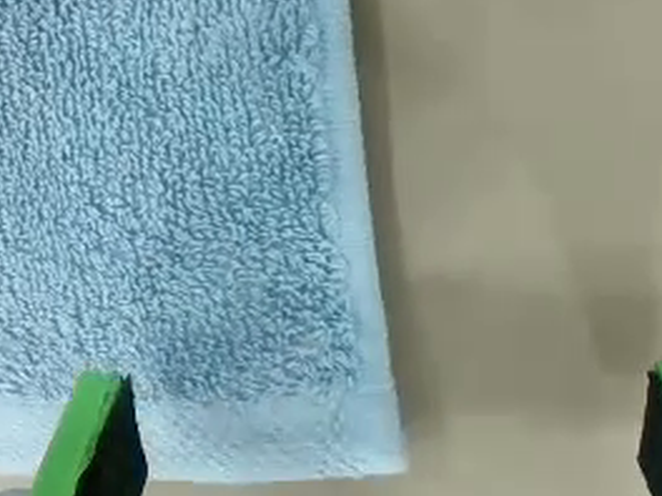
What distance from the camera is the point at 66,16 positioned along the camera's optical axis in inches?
5.44

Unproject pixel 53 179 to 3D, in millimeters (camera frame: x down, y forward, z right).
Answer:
(-11, 150, -47)

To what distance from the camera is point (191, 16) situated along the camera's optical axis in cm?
13.6

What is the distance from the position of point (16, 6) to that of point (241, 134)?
0.043m

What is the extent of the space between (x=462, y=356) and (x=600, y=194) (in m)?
0.038

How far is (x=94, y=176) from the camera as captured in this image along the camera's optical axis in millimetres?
149

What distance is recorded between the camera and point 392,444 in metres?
0.166

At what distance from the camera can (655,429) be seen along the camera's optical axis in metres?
0.129

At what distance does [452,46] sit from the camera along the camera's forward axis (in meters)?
0.133

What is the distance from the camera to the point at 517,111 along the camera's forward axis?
0.448 ft

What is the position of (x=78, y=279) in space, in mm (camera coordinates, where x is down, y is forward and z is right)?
(6, 158, -45)

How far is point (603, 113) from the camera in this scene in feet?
0.443

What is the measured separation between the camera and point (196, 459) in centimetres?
17.3

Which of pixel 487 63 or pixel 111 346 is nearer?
pixel 487 63

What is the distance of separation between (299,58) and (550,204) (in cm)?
4.6

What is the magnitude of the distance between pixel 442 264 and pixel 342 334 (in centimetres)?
2.2

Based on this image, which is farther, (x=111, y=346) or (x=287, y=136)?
(x=111, y=346)

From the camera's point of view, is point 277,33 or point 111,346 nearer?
point 277,33

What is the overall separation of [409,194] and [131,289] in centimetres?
5.2

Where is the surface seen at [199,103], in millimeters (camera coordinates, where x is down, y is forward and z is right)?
(-22, 141, -21)

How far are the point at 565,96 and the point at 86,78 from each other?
0.077 meters
